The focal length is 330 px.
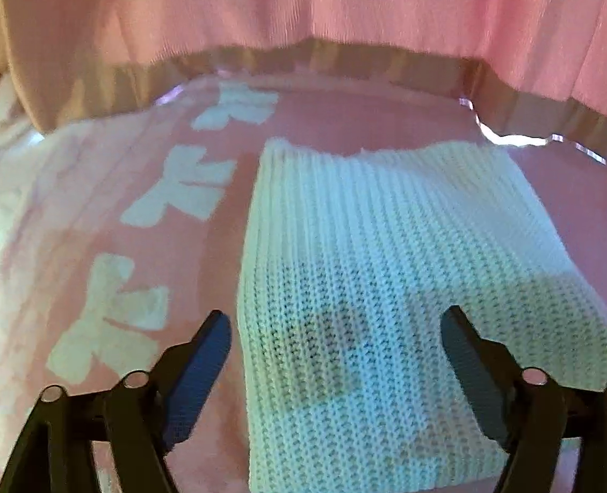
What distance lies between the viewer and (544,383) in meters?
0.064

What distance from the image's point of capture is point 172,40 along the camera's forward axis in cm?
27.5

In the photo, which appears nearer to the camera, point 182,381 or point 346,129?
point 182,381

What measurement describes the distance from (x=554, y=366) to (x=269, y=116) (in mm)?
364

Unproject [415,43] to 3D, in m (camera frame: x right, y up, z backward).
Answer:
(0.118, 0.221, -0.296)

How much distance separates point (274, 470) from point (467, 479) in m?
0.096

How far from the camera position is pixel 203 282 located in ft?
0.781

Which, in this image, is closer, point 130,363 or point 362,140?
point 130,363

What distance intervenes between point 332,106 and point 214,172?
0.570 ft

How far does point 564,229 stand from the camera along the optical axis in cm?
28.9

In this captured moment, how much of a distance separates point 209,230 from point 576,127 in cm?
46.9

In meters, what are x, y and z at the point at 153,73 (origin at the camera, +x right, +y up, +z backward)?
(-0.179, 0.194, -0.317)

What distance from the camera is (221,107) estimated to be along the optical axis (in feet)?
1.233

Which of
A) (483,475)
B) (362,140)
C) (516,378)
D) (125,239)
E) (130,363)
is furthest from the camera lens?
(362,140)

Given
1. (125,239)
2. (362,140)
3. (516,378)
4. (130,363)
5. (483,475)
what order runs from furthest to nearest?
(362,140) > (125,239) > (130,363) > (483,475) > (516,378)

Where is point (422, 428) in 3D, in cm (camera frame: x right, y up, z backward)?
(5.4, -8.9, -13.4)

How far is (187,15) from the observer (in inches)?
10.01

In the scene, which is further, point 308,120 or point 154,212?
point 308,120

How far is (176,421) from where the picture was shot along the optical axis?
73 millimetres

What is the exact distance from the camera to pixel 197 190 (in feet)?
0.968

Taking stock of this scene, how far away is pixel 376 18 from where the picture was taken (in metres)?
0.274

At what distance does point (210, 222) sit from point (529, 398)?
0.256 meters

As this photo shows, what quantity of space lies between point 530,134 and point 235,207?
359 mm
